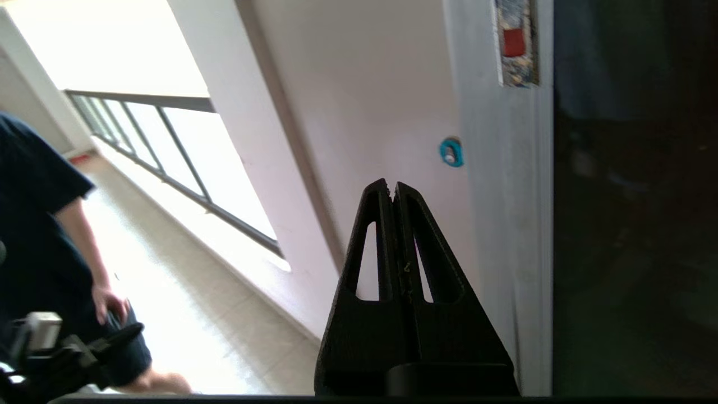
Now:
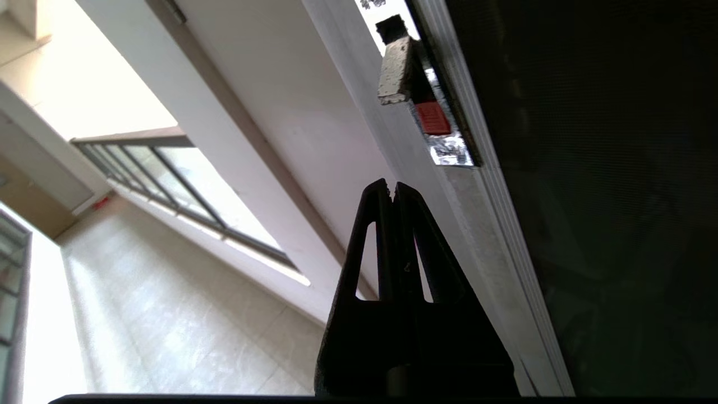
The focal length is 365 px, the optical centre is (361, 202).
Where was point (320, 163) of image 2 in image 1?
[338, 142]
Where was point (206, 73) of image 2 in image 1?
[252, 39]
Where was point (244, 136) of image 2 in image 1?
[271, 105]
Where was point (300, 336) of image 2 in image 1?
[262, 324]
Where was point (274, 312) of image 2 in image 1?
[239, 297]
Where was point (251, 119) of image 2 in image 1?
[281, 90]
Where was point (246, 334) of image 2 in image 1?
[206, 313]
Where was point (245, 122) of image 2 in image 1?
[275, 92]
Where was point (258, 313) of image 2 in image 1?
[223, 295]
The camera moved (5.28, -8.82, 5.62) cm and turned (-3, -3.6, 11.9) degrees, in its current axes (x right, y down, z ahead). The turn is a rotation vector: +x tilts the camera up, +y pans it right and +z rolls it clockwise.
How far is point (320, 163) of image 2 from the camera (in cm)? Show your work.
Same point in image 1: (338, 142)
Lens distortion: small
Without the rotation = (338, 142) rotated by (3, 3.6, -11.9) degrees = (347, 126)
Disparity in y = 126 − 163 = -37 px
Pixels from centre = 126 − 202 = -76 px
Depth = (focal length × move down − pixels from centre × move ahead) / disparity = (365 × (-8.82) − (-76) × 5.62) / (-37) = (-3219.3 − (-427.12)) / (-37) = -2792.18 / (-37) = 75.5 cm
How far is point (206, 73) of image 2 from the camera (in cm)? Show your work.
Same point in image 1: (252, 39)
Lens distortion: small
Without the rotation = (252, 39) rotated by (3, 3.6, -11.9) degrees = (241, 43)
Disparity in x = 241 − 206 = 35 px
Pixels from centre = 241 − 361 = -120 px
Depth = (focal length × move right − pixels from centre × move ahead) / disparity = (365 × 5.28 − (-120) × 5.62) / 35 = (1927.2 − (-674.4)) / 35 = 2601.6 / 35 = 74.3 cm
